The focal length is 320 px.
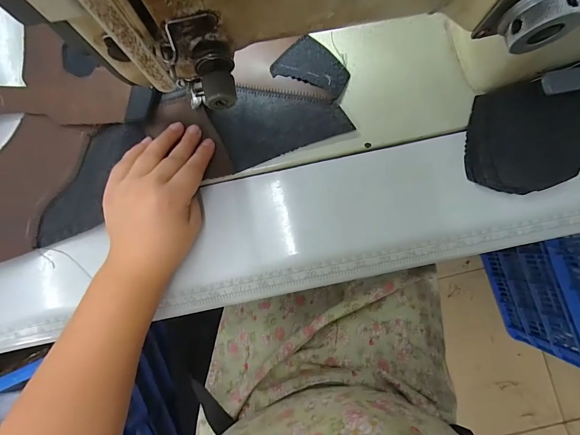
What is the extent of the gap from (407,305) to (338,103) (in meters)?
0.30

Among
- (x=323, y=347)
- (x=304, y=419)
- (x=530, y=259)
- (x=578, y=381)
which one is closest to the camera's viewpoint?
(x=304, y=419)

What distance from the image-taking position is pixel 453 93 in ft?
1.04

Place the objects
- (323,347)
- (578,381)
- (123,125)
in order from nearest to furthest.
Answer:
(123,125), (323,347), (578,381)

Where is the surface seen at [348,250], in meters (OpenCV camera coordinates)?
(0.058, 0.033, 0.314)

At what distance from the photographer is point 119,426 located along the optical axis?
257 millimetres

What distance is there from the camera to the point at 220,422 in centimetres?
37.0

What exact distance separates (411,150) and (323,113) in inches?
3.70

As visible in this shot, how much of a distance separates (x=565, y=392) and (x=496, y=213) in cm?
97.1

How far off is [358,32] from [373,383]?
0.40 metres

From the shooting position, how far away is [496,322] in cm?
95.7

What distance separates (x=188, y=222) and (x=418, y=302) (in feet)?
1.15

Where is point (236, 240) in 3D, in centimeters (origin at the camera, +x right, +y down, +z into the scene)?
(-5.4, 2.3, 31.7)

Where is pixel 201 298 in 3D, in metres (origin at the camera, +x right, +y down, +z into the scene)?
(-0.091, 0.083, 0.325)

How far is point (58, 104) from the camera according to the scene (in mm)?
318

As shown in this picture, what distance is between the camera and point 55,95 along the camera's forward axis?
1.041 ft

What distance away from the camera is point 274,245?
318 millimetres

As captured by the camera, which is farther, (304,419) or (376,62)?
(376,62)

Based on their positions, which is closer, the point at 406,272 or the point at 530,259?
the point at 406,272

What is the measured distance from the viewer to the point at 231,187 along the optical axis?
31.7cm

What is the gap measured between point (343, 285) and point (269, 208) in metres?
0.21

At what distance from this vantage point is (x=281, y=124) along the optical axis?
0.32 m
